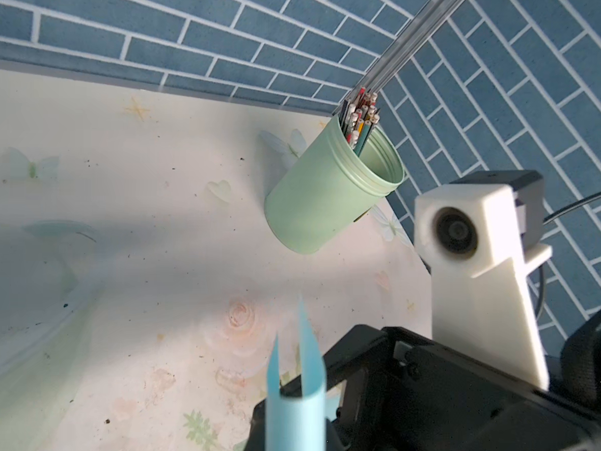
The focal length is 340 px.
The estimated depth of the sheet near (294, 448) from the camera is 6.8 cm.
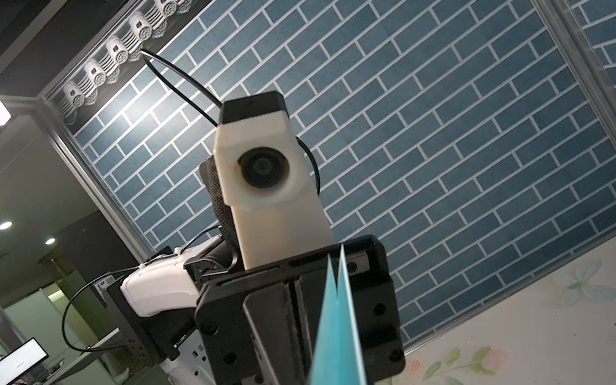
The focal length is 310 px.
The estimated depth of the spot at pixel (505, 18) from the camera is 55.2 cm.
